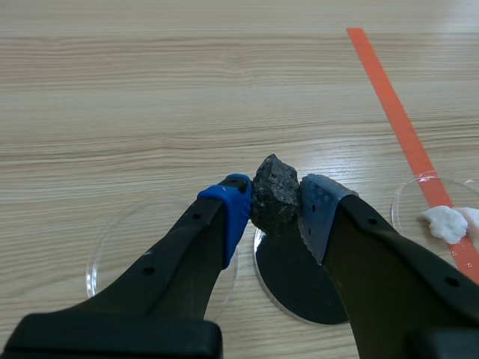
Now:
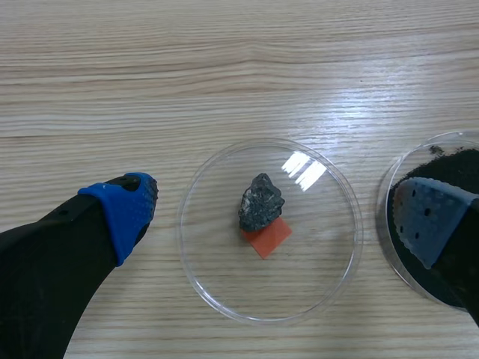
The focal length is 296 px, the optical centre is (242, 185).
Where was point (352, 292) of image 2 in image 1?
[235, 319]
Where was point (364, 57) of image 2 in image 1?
[244, 143]
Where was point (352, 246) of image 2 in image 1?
[235, 281]
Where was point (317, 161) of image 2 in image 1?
hidden
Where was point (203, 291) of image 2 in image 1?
hidden
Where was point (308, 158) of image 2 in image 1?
hidden
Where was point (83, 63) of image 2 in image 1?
[29, 151]
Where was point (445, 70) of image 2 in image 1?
[302, 151]
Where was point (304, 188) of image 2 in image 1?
hidden
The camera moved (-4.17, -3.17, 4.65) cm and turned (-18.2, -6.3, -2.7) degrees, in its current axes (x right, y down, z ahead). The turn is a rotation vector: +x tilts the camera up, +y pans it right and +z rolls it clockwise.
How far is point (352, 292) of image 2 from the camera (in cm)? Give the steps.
In image 1: (235, 319)
Lens distortion: small
Corrected for the turn = (235, 319) rotated by (18.2, 6.3, 2.7) degrees = (263, 217)
Disparity in x = 263 − 352 = -89 px
Pixels from centre = 263 − 242 = 21 px
Depth = (focal length × move right − pixels from centre × move ahead) ÷ disparity = (296 × (-4.17) − 21 × 4.65) ÷ (-89) = (-1234.32 − 97.65) ÷ (-89) = -1331.97 ÷ (-89) = 15.0 cm
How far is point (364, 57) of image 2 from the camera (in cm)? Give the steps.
In image 1: (244, 143)
Lens distortion: small
Corrected for the turn = (244, 143) rotated by (18.2, 6.3, 2.7) degrees = (284, 39)
Disparity in x = 284 − 364 = -80 px
Pixels from centre = 284 − 242 = 42 px
Depth = (focal length × move right − pixels from centre × move ahead) ÷ disparity = (296 × (-4.17) − 42 × 4.65) ÷ (-80) = (-1234.32 − 195.3) ÷ (-80) = -1429.62 ÷ (-80) = 17.9 cm
